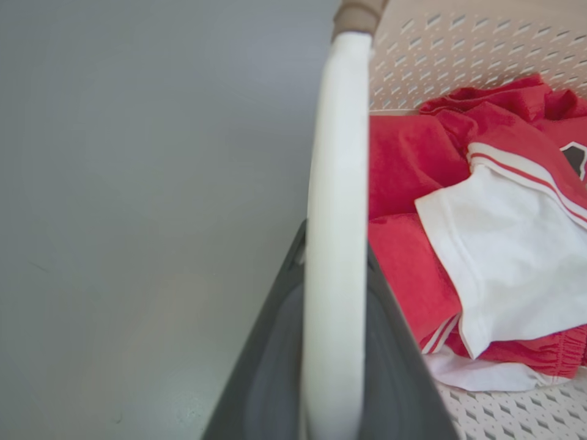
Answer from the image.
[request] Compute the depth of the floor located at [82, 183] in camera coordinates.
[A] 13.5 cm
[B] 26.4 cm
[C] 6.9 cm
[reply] [B] 26.4 cm
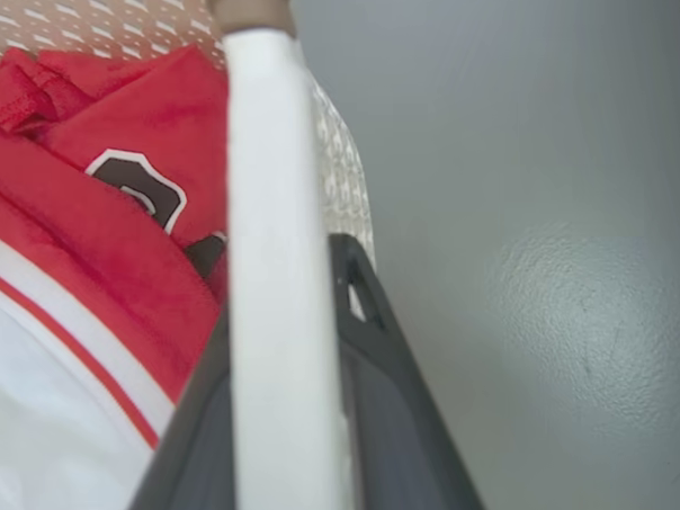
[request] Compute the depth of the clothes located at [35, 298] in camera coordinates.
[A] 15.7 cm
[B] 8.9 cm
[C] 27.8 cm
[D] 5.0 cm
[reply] [A] 15.7 cm
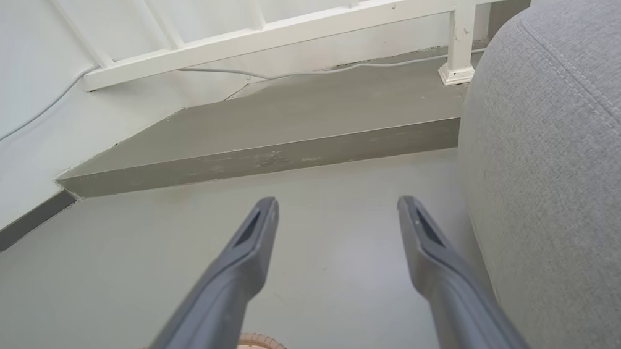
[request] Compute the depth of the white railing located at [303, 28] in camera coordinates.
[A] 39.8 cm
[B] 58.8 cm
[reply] [B] 58.8 cm
